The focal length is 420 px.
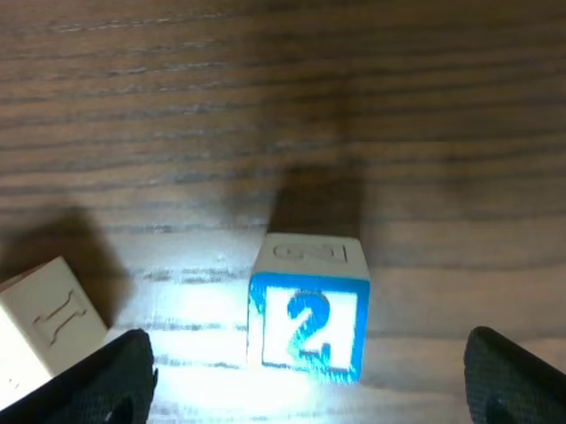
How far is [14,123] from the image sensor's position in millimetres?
128

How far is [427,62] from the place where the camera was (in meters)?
0.115

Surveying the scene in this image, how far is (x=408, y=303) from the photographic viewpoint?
133mm

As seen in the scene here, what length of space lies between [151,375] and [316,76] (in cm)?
8.8

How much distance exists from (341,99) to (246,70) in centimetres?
2.8

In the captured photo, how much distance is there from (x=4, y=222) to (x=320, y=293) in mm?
105

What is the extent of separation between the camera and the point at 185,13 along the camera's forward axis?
117 mm

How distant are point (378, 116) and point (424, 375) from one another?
0.288ft

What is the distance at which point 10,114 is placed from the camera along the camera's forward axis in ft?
0.418

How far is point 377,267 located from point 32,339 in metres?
0.099

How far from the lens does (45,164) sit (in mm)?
131

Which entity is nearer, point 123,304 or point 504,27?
point 504,27

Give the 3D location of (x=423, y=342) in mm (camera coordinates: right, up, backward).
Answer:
(47, -43, -136)

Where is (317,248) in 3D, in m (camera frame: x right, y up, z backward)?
(0.010, -0.010, -0.119)

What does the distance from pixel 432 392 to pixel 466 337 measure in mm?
23

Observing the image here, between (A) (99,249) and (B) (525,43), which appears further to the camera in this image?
(A) (99,249)

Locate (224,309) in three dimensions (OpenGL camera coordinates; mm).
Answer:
(-19, -32, -139)

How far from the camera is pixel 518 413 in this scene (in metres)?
0.071

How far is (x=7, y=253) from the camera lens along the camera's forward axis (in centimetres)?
13.9

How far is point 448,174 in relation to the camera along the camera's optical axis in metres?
0.122

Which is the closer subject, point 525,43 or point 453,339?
point 525,43
